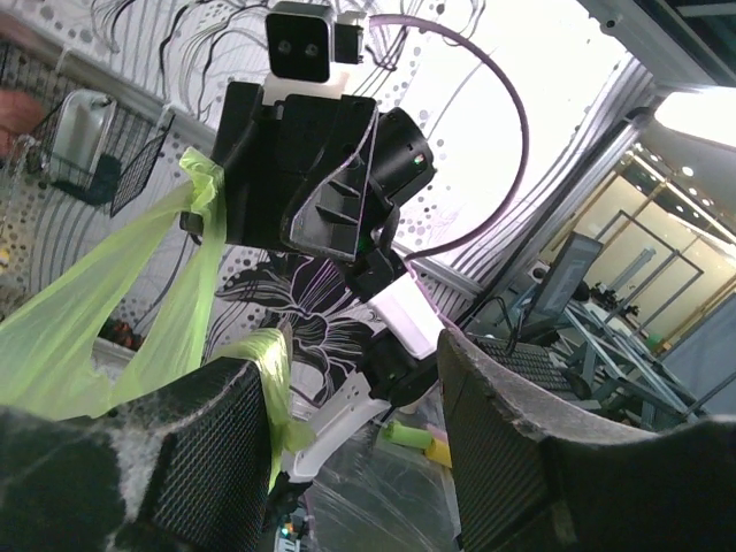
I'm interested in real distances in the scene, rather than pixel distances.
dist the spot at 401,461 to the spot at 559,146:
78cm
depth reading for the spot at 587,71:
75cm
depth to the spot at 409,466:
108cm
